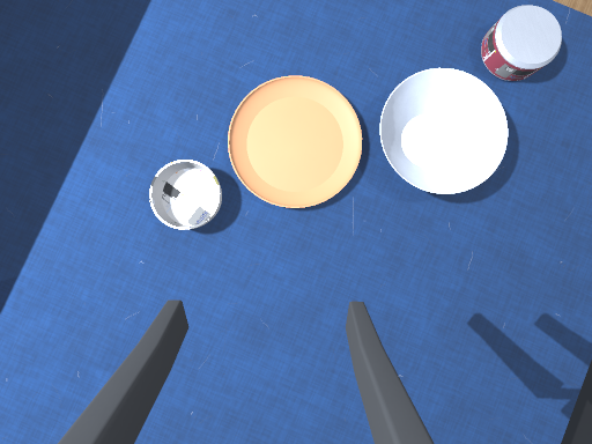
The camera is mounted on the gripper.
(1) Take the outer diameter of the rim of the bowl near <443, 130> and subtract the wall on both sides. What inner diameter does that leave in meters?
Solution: 0.154 meters.
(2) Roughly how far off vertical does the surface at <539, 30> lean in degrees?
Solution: 90°.
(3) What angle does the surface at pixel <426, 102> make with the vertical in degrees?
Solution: 49°.
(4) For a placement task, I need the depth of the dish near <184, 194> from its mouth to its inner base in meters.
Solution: 0.020 meters.
